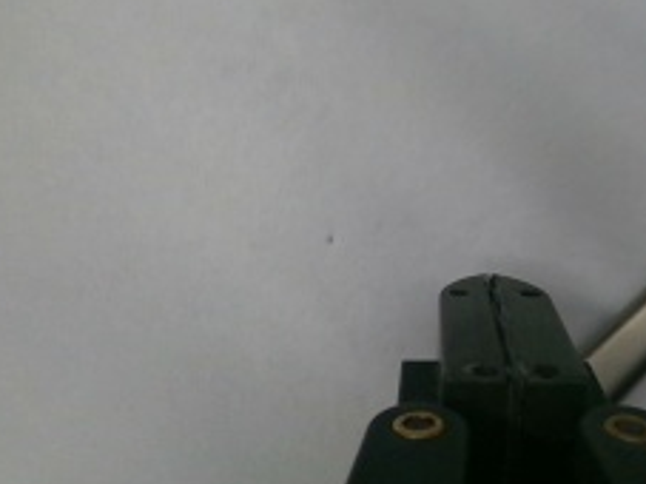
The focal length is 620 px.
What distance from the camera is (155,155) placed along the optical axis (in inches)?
5.10

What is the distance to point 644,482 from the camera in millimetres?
55

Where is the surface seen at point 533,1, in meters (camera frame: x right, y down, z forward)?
(0.041, -0.047, 0.119)

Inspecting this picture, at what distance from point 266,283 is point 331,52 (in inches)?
1.85

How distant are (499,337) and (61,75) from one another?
0.341 feet

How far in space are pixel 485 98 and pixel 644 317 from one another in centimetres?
5.2

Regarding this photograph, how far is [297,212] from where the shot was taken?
0.401ft

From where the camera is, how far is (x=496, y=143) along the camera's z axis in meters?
0.117

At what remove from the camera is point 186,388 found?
122 mm

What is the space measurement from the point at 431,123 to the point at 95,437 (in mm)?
88

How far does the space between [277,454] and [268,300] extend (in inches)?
1.14

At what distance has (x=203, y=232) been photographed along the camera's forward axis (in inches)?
4.94

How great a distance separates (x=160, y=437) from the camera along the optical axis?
12.1 centimetres

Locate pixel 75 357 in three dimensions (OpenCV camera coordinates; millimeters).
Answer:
(-47, 22, 127)

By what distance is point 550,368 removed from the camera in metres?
0.072

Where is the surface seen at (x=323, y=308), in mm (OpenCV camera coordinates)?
(0, 13, 119)

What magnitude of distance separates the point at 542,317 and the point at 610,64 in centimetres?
6.1

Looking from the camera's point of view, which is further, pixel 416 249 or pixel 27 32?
pixel 27 32

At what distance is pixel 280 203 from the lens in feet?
0.404
